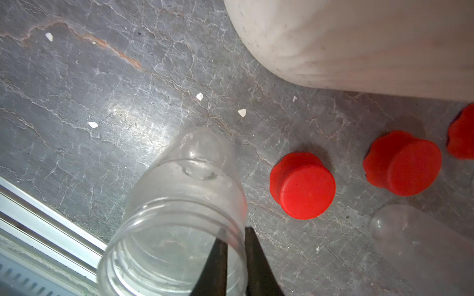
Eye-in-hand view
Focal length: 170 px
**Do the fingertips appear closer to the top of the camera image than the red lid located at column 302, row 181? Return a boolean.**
False

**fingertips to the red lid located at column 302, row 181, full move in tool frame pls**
Right 7.2 cm; down 2.5 cm; forward 8.2 cm

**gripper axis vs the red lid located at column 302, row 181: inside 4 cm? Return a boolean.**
False

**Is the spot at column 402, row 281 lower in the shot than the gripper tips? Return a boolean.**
True

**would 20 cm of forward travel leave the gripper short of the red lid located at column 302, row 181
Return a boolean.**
False

